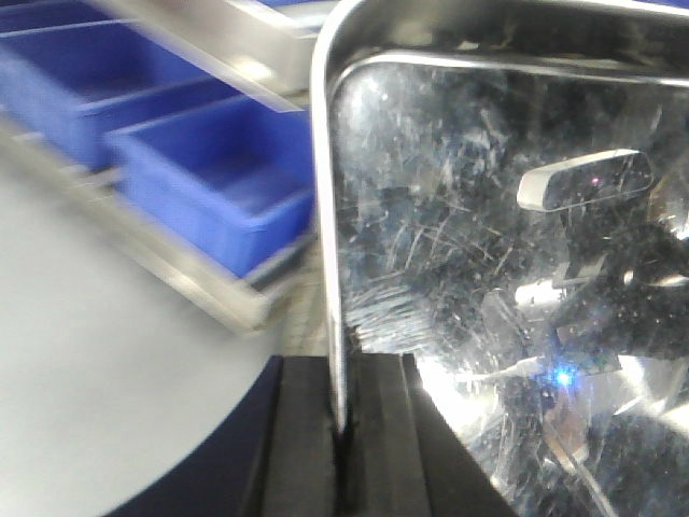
the spot at pixel <624, 329> further than 8.6 centimetres from cam Answer: yep
distance from camera to the spot at pixel <328, 434>? Measure in cm. Reply in plain English. Answer: I'd estimate 9.5 centimetres.
What's the depth of the spot at pixel <511, 127> in this frame? Measure in cm. Reply in plain English. Answer: Estimated at 16.2 centimetres.
So which is further, the spot at pixel <627, 206> or the spot at pixel <181, 403>? Reply in plain English. Answer: I'd go with the spot at pixel <181, 403>.
Depth of the spot at pixel <453, 335> from the viewer? Measure in cm. Reply in plain English. Answer: Close to 15.8 centimetres.
Camera distance of the spot at pixel <208, 222>? Measure in cm. Reply in plain English. Answer: Around 126.2 centimetres.
Between the spot at pixel <624, 329> and the spot at pixel <208, 222>, how far is it? Measure in cm. Reply in plain English. Answer: The distance is about 115.7 centimetres.
